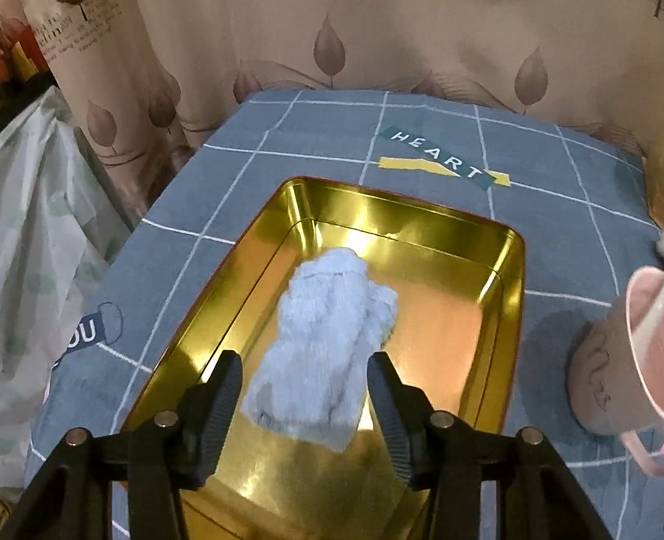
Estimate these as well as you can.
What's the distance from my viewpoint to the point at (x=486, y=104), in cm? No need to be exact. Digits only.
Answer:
36
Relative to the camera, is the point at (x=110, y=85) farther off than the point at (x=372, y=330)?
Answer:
Yes.
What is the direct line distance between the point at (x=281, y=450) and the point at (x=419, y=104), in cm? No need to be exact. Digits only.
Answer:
41
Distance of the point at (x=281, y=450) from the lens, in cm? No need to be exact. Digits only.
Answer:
16
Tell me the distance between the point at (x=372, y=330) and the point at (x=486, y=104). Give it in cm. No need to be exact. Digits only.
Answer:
38
